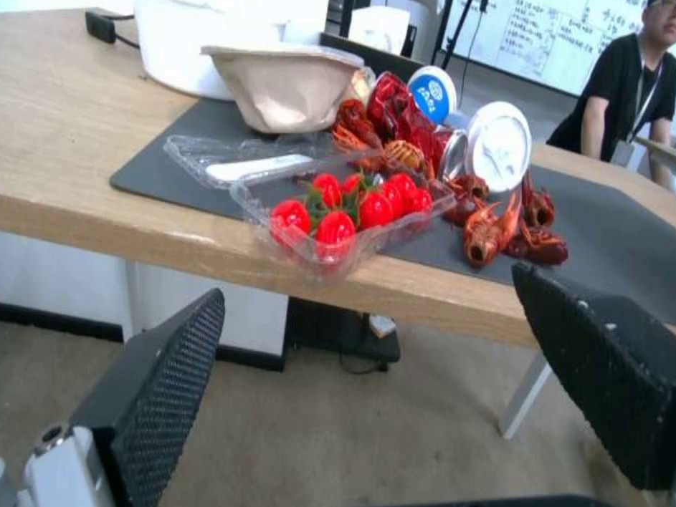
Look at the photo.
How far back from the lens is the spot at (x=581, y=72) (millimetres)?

about 2456 millimetres

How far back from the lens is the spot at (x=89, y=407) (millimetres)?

about 71 millimetres

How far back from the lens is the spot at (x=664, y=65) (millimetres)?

about 1624 millimetres

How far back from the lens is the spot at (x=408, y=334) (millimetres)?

about 1450 millimetres

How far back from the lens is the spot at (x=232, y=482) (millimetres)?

about 871 millimetres

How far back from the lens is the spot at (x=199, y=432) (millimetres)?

about 945 millimetres

